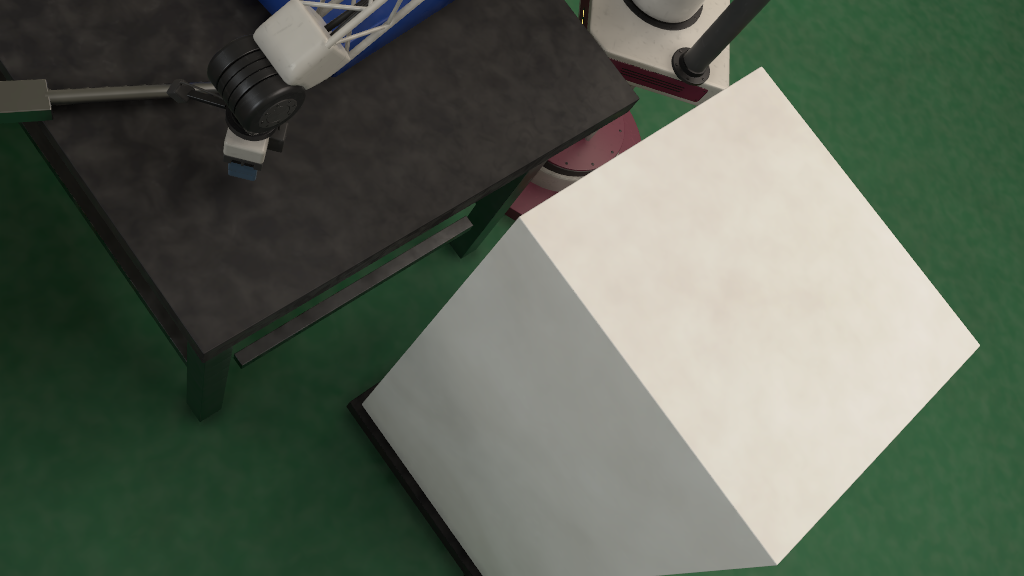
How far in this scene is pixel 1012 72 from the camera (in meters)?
3.357

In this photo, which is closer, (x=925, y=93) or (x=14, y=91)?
(x=14, y=91)

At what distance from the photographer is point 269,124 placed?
1107mm

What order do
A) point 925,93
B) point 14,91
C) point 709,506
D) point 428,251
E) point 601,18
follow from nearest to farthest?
point 709,506 → point 14,91 → point 601,18 → point 428,251 → point 925,93

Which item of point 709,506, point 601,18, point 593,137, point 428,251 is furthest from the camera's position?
point 593,137

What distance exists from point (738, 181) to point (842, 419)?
1.147 ft

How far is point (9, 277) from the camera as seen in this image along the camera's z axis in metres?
1.899

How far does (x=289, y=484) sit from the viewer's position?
1.950m

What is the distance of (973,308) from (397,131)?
2258mm

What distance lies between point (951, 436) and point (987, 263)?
2.224ft

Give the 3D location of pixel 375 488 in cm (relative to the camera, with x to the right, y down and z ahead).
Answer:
(-31.6, 46.4, 201.1)

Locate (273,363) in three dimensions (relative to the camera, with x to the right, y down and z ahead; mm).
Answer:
(-557, 176, 2028)

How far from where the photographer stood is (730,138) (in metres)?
1.234

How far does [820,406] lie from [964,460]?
182.2cm

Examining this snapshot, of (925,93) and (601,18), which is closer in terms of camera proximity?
(601,18)

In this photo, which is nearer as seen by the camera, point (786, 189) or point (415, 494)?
point (786, 189)

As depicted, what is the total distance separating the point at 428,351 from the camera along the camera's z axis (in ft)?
5.016

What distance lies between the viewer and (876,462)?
251.6 cm

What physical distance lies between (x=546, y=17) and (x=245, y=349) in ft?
2.909

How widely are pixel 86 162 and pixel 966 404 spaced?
2.560 meters

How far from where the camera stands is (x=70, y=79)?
125.9 cm

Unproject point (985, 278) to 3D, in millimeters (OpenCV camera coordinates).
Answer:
(1595, -32, 2924)

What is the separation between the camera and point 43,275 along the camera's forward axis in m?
1.923
